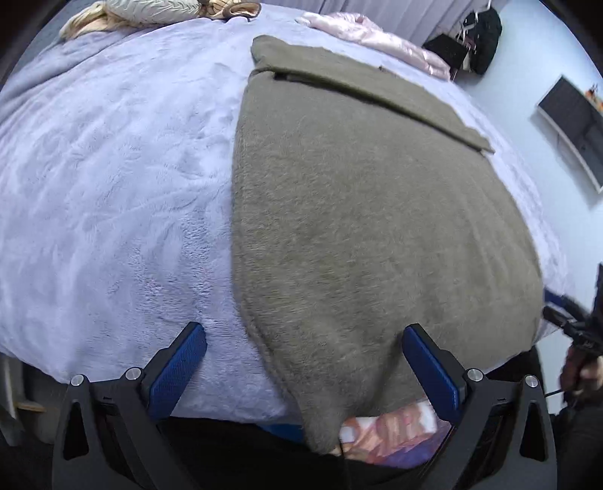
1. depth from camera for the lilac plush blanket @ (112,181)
0.098 m or so.
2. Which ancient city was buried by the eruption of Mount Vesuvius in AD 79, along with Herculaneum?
Pompeii
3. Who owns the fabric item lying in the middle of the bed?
I can't tell from the photo who owns it.
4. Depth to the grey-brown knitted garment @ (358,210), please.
It's roughly 0.136 m from the lens.
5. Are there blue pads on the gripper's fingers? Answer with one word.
Yes
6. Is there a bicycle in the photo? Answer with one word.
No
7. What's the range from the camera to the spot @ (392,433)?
Somewhere near 0.181 m.
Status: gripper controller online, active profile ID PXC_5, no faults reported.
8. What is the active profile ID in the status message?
The active profile ID is PXC_5.
